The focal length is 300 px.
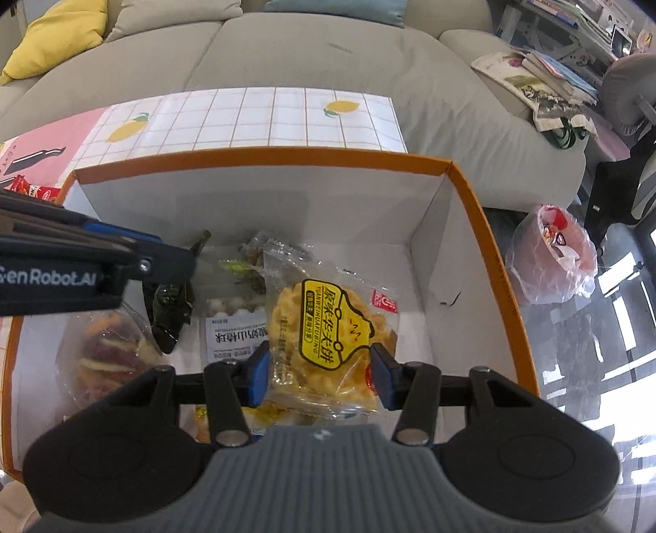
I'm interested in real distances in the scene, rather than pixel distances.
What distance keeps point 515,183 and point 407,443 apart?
30.72 inches

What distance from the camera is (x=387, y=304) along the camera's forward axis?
0.579 ft

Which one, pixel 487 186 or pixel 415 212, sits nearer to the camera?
pixel 415 212

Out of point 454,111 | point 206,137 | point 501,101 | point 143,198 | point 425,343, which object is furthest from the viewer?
point 501,101

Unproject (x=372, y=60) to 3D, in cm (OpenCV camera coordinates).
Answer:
(10.4, -45.3, 52.1)

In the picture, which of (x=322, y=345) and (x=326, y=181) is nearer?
(x=322, y=345)

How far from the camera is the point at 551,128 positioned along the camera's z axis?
537 millimetres

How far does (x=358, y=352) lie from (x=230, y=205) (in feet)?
0.491

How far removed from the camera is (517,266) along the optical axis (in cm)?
67.3

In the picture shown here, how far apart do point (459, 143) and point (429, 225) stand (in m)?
0.444

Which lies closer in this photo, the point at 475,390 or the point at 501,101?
the point at 475,390

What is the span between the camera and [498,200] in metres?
0.676

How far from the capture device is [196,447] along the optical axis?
50 mm

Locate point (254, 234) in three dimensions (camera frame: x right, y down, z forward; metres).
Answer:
(-0.060, -0.037, 0.262)

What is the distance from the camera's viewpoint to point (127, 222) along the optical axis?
224mm

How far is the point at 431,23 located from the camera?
31.46 inches

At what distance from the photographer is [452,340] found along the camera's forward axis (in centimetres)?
21.7

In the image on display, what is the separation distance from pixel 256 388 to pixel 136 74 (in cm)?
70.7

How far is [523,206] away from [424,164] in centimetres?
67.7

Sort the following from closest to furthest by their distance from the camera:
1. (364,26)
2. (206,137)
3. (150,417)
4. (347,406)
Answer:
(150,417) → (347,406) → (206,137) → (364,26)

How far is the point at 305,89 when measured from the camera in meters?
0.446

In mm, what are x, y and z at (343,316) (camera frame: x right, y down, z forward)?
(10, 21, 158)

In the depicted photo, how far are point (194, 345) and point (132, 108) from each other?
1.461 feet
